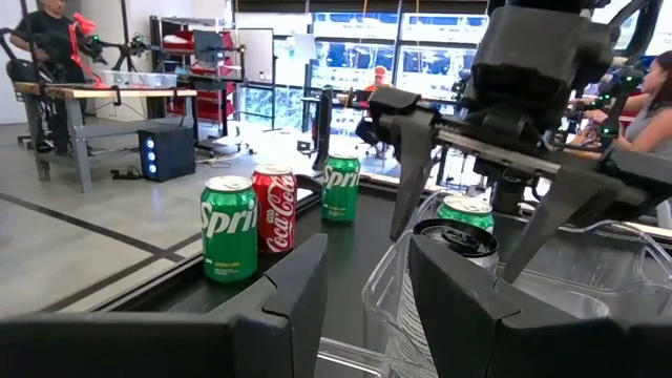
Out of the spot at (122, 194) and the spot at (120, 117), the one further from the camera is the spot at (120, 117).
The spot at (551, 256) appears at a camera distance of 582mm.
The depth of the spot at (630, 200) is 188mm.
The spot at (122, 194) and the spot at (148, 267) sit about 1660mm from each other.
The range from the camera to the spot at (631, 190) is 189mm.
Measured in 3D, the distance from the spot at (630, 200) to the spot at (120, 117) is 4933mm.
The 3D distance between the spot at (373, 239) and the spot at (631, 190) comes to 437mm.
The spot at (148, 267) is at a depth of 2242mm.
